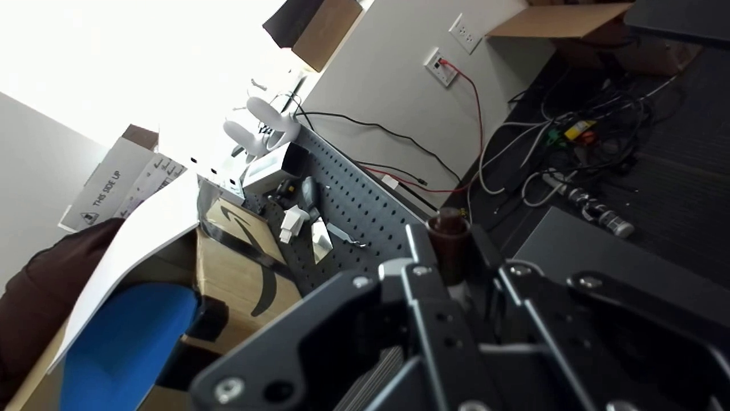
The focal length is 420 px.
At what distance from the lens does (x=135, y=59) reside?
106.8 cm

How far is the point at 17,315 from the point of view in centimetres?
67.5

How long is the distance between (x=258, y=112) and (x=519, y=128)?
3.146 feet

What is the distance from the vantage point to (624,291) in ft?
0.379

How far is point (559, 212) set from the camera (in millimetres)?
441

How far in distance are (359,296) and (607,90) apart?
4.727ft

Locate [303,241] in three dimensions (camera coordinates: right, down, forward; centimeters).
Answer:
(-10.0, 5.4, 64.8)

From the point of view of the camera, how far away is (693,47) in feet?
3.737

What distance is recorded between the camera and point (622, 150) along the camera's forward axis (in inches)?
45.49

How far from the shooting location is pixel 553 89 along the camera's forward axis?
1.445 m

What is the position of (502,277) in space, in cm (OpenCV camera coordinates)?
(4.1, 2.2, 12.9)

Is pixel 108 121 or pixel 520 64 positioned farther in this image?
pixel 520 64

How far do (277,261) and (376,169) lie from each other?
0.751 meters

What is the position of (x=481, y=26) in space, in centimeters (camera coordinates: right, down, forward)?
(34.9, -55.6, 129.4)

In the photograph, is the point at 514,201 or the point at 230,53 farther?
the point at 514,201

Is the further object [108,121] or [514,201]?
[514,201]

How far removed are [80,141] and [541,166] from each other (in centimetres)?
129.0

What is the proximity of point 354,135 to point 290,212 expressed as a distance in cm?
65.3

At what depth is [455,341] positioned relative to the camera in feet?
0.294

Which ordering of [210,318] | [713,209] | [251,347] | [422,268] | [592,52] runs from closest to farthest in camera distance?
[251,347] → [422,268] → [210,318] → [713,209] → [592,52]

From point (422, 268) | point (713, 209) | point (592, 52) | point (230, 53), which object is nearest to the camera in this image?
point (422, 268)

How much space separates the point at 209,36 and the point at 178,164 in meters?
0.469

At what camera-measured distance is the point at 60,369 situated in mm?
605
